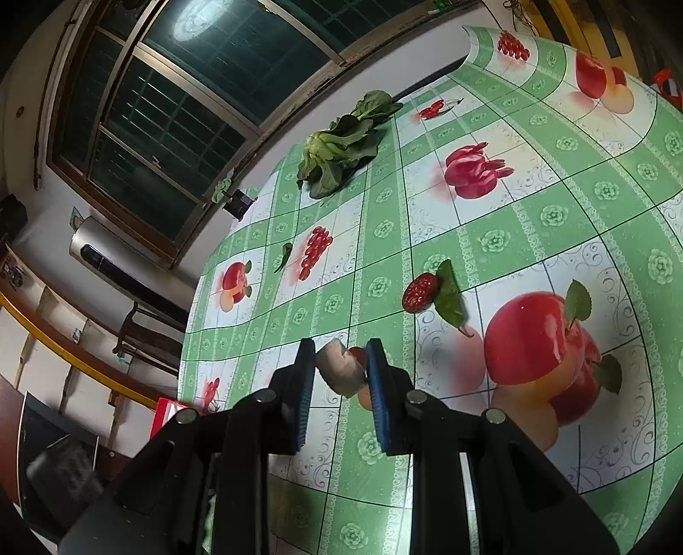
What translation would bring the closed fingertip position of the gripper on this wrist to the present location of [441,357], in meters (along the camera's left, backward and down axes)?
(-0.061, -0.017, 0.010)

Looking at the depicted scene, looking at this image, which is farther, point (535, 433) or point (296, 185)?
point (296, 185)

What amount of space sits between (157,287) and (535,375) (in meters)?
2.10

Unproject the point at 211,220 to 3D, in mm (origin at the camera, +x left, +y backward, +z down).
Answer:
(843, -1561, -401)

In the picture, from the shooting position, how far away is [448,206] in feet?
0.68

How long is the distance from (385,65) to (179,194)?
1.55 metres

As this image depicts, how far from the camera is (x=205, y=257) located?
1.82m

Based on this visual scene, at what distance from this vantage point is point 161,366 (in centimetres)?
139.7

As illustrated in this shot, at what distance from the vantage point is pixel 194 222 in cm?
166.9

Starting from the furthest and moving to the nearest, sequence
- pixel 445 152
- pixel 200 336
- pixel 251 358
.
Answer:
pixel 200 336 → pixel 251 358 → pixel 445 152

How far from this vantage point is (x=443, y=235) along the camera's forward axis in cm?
19.6

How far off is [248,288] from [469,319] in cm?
35.3

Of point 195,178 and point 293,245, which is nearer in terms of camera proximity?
point 293,245

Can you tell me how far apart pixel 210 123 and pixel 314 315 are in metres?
1.62

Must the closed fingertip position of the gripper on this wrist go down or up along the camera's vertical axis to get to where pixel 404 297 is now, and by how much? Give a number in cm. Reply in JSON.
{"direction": "up", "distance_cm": 2.6}

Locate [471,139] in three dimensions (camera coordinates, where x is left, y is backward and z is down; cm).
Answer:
(-14.4, -22.8, -15.4)

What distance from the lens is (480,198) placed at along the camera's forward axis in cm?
18.5

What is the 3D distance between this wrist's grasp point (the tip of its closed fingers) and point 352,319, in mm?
90

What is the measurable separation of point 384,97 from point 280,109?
1.02 meters

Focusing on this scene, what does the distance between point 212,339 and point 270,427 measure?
395 mm

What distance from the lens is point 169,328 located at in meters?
1.66

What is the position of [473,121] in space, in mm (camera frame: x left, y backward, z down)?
(-161, -242, -191)

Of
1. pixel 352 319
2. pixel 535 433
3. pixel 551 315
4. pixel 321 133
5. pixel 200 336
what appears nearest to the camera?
pixel 535 433

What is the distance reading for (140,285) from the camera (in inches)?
59.31

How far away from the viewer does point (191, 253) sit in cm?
179.6

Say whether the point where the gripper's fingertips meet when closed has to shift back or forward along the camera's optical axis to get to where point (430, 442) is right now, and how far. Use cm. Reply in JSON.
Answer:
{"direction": "back", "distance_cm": 7.2}

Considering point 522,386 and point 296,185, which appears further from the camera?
point 296,185
